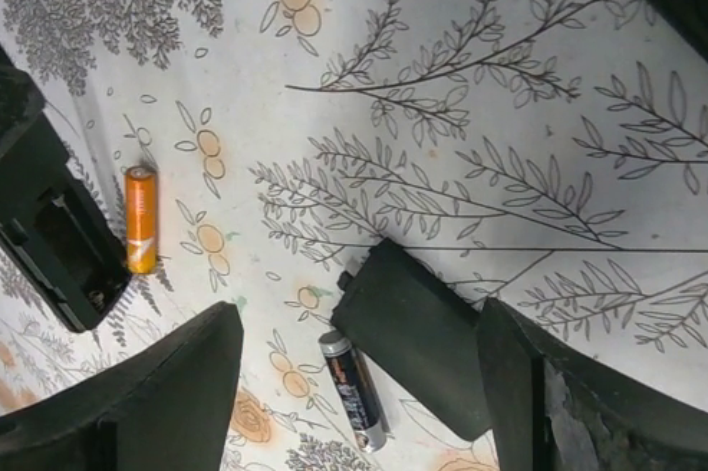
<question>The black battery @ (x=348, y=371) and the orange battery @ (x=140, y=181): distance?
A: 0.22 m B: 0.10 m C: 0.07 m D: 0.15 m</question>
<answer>B</answer>
